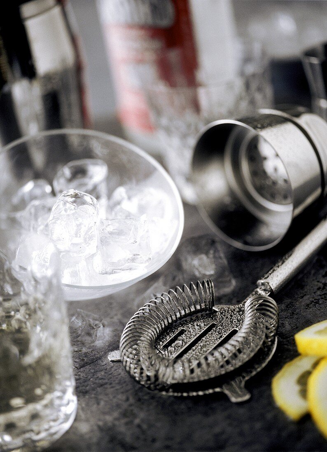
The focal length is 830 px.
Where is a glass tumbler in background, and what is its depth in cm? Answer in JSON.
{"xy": [207, 109], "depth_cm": 56.3}
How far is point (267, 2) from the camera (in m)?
0.755
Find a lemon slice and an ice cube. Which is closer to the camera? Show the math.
Lemon slice: pixel (293, 386), depth ≈ 41.8 cm
Ice cube: pixel (74, 225), depth ≈ 47.2 cm
Depths: 41.8 < 47.2
Closer to the camera: lemon slice
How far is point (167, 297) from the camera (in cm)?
46.9
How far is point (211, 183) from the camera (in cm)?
56.2
